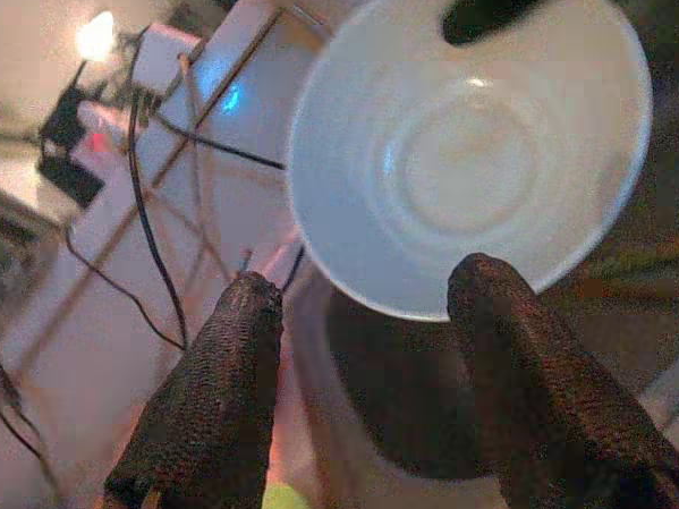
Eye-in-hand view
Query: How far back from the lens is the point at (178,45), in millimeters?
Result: ~485 mm.
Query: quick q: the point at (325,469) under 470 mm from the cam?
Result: Yes.
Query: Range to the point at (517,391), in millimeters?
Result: ~71 mm.
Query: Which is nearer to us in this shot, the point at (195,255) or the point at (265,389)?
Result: The point at (265,389).
